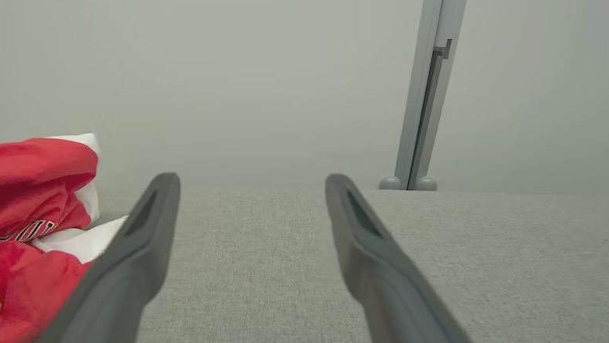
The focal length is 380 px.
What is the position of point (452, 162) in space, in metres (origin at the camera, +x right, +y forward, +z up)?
(0.281, 0.760, 0.017)

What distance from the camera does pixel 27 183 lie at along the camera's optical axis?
0.862 ft

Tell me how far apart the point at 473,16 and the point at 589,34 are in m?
0.200

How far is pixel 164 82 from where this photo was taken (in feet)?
2.164

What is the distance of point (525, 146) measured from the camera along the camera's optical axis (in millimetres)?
748

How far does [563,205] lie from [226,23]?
536 mm

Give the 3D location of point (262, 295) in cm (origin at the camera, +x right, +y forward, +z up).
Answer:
(-3.1, 28.1, -9.2)

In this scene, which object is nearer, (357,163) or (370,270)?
(370,270)

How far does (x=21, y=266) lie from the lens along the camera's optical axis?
214 millimetres

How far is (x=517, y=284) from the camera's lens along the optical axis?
0.311 m

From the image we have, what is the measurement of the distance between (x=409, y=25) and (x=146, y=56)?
451mm

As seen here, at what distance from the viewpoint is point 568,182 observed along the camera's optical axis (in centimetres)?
78.4

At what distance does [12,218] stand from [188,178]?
1.620 ft

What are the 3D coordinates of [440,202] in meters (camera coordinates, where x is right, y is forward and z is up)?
(0.151, 0.442, -0.034)

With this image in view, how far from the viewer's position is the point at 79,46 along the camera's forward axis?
0.623 meters

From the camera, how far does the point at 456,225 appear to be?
15.38 inches

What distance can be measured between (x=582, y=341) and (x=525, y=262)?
0.081 metres

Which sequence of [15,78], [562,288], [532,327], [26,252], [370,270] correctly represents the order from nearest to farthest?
[370,270] < [26,252] < [532,327] < [562,288] < [15,78]

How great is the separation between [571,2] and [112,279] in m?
0.791

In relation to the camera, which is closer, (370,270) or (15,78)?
(370,270)

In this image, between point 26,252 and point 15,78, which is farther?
point 15,78

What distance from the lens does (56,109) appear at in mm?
669

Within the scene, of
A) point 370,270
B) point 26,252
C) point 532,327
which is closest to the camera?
point 370,270
